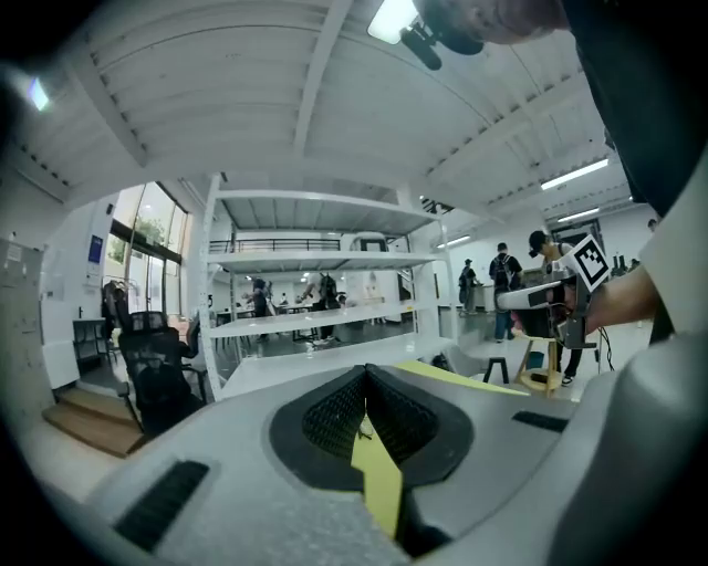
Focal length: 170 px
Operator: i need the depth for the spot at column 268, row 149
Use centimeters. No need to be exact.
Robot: 144 centimeters
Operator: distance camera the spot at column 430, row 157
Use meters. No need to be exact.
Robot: 1.86 meters
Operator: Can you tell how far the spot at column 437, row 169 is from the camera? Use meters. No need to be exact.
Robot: 2.04 meters
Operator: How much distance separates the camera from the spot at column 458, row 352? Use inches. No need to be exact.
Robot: 37 inches
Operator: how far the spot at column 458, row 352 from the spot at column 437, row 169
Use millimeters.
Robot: 2439 millimeters
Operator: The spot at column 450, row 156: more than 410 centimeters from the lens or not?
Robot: No
